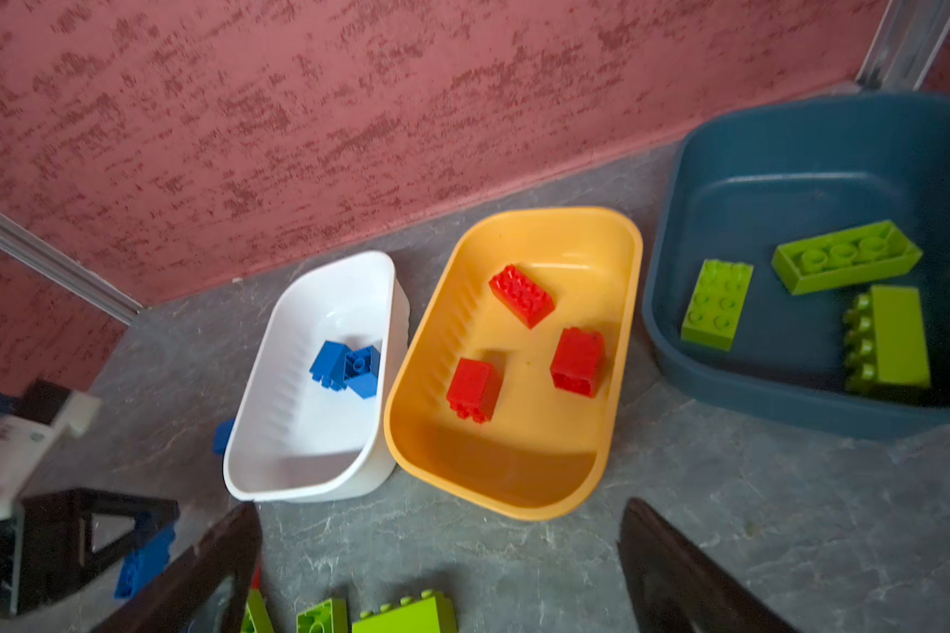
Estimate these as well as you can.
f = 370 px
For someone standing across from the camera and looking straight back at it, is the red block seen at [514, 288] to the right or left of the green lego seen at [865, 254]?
right
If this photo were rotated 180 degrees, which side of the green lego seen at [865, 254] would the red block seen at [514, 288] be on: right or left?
right
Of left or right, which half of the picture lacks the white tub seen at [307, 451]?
right
